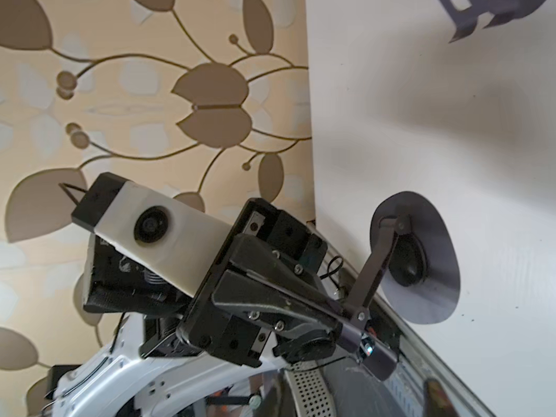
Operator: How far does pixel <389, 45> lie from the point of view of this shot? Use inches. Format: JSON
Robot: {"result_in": 15.6}
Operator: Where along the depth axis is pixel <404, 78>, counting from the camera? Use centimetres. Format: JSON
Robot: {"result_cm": 37.0}
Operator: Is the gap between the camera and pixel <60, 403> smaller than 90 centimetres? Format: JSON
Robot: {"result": true}
